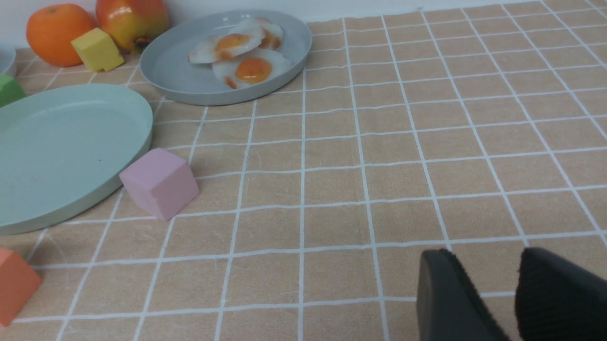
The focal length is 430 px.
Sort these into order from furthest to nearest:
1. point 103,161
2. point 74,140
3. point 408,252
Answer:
point 74,140 > point 103,161 > point 408,252

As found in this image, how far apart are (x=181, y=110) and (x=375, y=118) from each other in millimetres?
189

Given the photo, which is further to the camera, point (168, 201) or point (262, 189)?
point (262, 189)

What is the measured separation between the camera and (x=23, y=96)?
442 mm

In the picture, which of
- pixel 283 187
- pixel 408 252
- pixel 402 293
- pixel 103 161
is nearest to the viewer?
pixel 402 293

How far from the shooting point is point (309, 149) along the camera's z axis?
0.363 metres

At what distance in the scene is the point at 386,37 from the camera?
494 mm

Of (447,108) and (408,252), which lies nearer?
(408,252)

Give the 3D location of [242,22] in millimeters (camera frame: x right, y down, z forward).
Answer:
(-86, -190, 525)

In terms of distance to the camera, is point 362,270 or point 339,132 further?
point 339,132

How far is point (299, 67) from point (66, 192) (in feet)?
0.793

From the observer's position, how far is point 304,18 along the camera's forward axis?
54.1 centimetres

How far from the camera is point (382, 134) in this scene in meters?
0.368

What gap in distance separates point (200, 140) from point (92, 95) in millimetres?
143

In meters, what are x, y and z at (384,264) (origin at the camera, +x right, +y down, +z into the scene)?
(0.046, 0.055, 0.274)

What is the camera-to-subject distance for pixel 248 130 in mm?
390

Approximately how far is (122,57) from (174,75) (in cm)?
8.0

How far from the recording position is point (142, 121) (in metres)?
0.402

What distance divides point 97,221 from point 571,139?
37.2cm

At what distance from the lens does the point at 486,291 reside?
0.254 meters

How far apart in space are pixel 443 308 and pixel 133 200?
287 mm

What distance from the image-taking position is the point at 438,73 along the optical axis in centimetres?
43.0

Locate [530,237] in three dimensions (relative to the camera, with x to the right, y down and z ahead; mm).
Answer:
(141, 38, 279)
